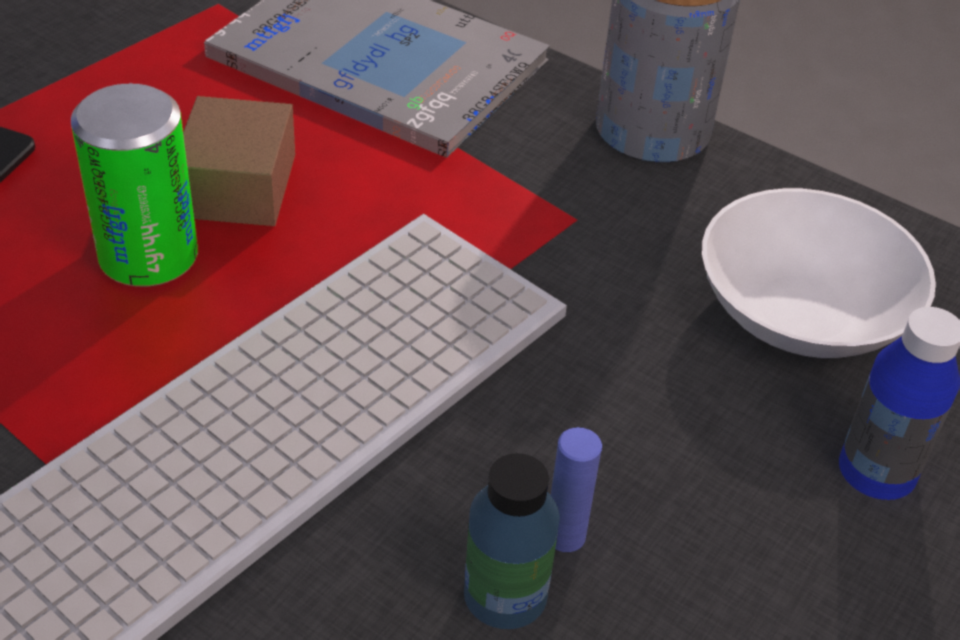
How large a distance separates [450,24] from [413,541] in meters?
0.509

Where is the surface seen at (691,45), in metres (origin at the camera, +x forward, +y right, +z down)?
(0.945, 0.147, -0.191)

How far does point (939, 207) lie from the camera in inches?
90.60

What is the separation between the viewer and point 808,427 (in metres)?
0.844

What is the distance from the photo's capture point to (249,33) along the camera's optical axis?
3.588 ft

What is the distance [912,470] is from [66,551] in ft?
1.574

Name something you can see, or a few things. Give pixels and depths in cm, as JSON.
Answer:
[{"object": "keyboard", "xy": [257, 439], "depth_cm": 79.2}, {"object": "bottle", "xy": [511, 544], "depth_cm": 67.9}]

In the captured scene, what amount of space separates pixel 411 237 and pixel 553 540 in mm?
302

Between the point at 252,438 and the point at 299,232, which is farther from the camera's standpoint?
the point at 299,232

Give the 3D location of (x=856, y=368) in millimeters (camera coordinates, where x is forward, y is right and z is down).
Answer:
(882, 245, 32)

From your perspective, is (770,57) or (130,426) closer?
(130,426)

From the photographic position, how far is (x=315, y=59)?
107.3 cm

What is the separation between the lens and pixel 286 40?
108.9cm

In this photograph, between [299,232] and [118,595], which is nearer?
[118,595]

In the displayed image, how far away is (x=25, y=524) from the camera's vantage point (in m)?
0.741

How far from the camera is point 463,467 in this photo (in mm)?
807

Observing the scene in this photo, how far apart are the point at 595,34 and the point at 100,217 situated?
188.7 cm

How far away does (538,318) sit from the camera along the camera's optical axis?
87.9cm
